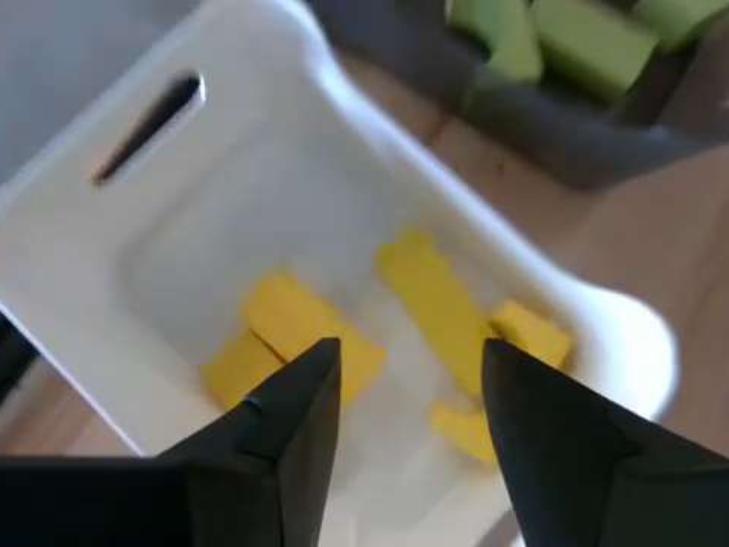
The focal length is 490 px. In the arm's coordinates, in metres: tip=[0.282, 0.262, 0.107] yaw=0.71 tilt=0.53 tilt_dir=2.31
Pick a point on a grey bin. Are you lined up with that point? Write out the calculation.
Grey bin: at (594, 145)
Spot straight below the gripper: (401, 366)
Gap right in the image ≈ 0.076 m
Gap up in the image ≈ 0.086 m
Image right, in the arm's axes = (cos(yaw), sin(yaw)) = (cos(0.71), sin(0.71)) = (0.758, 0.652)
Image up, in the arm's axes = (-sin(yaw), cos(yaw)) = (-0.652, 0.758)
Move = gap right * image right + gap up * image up = 0.076 * (0.758, 0.652) + 0.086 * (-0.652, 0.758) = (0.002, 0.115) m
Goal = tip + move = (0.282, 0.262) + (0.002, 0.115) = (0.284, 0.377) m
Distance to move = sqrt(0.002^2 + 0.115^2) = 0.115 m
Lined up (within 0.02 m)? 0.115 >= 0.02, so no
